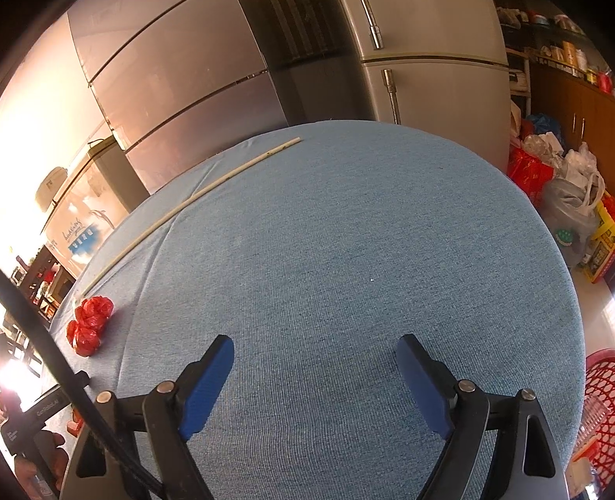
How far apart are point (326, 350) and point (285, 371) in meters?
0.027

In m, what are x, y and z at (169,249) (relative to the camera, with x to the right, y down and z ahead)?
(-0.181, -0.005, 0.280)

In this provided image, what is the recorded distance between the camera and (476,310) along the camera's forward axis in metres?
0.111

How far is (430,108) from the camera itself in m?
0.533

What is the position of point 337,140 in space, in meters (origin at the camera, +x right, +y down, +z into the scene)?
(0.048, -0.179, 0.362)

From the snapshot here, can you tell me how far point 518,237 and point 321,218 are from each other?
0.173m

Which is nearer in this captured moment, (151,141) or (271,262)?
(271,262)

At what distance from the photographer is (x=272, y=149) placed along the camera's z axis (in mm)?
402

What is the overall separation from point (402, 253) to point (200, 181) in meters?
0.429

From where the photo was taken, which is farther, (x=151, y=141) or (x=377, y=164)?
(x=151, y=141)

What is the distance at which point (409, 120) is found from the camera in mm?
567

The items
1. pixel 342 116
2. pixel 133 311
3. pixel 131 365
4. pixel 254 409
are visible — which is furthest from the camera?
pixel 342 116

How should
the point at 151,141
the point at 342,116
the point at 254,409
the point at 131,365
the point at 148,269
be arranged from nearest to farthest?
the point at 254,409 → the point at 131,365 → the point at 148,269 → the point at 151,141 → the point at 342,116

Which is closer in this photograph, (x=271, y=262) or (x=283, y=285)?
(x=283, y=285)

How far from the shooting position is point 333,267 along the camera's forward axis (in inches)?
6.72

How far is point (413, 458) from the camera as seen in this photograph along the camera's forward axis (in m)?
0.070

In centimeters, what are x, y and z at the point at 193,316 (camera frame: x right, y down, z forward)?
(-9.5, 5.3, 17.9)

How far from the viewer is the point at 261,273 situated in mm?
189

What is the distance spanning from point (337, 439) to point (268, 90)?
686 mm

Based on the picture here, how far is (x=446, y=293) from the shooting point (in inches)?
4.98

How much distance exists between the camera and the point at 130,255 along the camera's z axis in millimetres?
327

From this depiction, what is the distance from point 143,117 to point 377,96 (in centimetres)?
70.0

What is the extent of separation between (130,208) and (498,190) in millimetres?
1192
